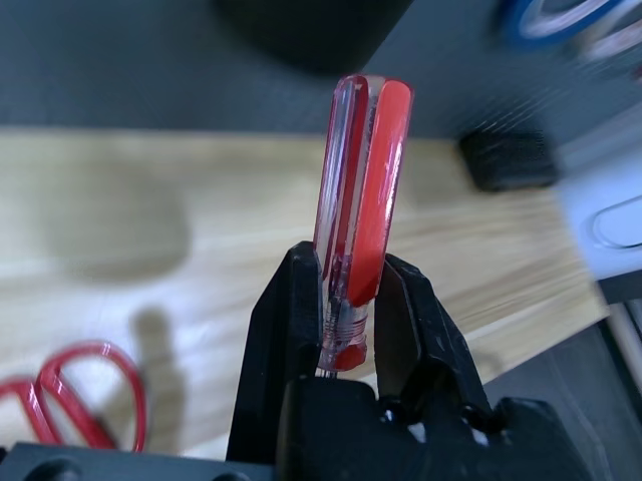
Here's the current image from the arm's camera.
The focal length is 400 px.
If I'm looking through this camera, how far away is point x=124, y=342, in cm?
About 26.2cm.
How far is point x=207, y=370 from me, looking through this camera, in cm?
About 27.9cm.
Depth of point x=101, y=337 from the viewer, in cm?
About 25.7cm.
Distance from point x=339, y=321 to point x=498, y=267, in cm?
About 41.9cm.
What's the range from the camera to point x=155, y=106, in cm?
About 28.5cm.
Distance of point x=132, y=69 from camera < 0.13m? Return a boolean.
False
